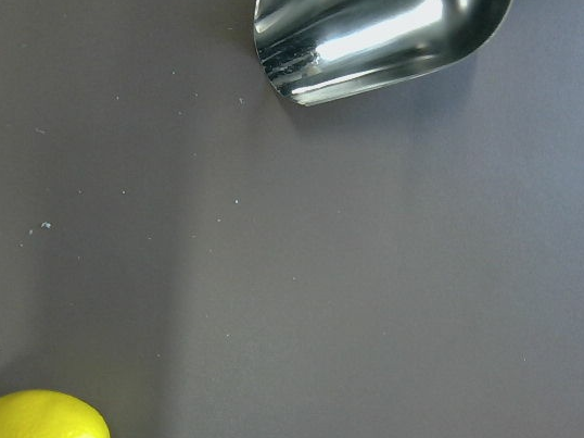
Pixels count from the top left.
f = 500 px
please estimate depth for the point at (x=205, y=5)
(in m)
The camera is 0.306 m from the point at (x=205, y=5).

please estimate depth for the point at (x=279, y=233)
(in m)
The camera is 0.322 m from the point at (x=279, y=233).

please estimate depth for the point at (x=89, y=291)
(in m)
The camera is 0.321 m from the point at (x=89, y=291).

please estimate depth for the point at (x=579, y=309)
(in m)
The camera is 0.335 m from the point at (x=579, y=309).

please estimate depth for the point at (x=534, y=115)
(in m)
The camera is 0.320 m from the point at (x=534, y=115).

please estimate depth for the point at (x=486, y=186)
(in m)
The camera is 0.324 m from the point at (x=486, y=186).

